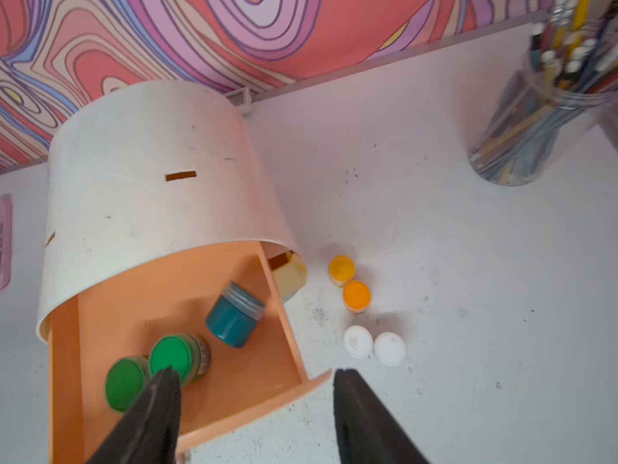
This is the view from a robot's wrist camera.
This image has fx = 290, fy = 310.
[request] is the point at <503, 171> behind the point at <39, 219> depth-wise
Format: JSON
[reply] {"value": false}
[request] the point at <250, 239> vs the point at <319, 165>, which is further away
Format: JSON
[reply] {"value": "point at <319, 165>"}
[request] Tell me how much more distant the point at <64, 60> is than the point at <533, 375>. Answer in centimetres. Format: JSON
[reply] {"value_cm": 7.4}
